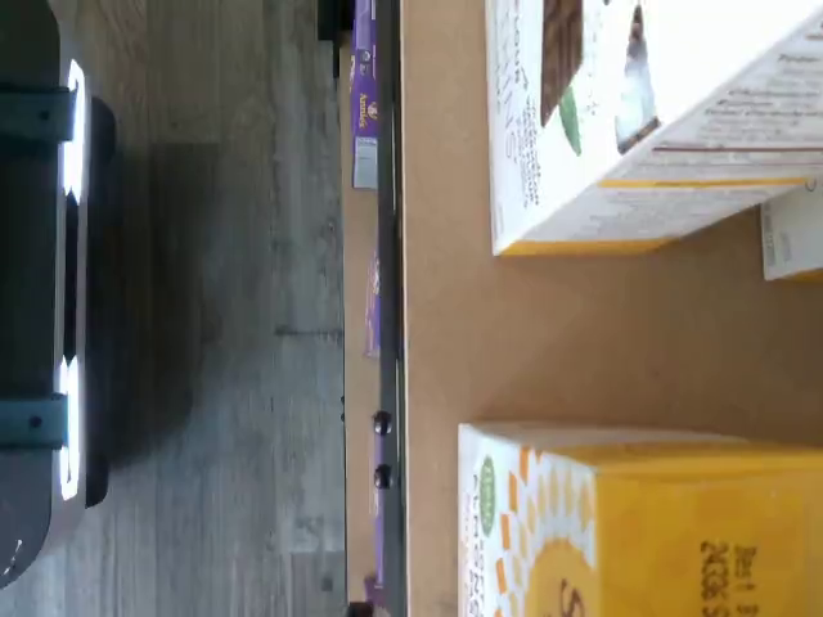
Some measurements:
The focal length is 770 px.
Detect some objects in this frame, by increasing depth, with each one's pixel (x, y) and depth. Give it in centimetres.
1. yellow and white box: [553, 522], 14.2 cm
2. yellow and white box: [615, 125], 14.6 cm
3. purple box: [364, 88], 71.9 cm

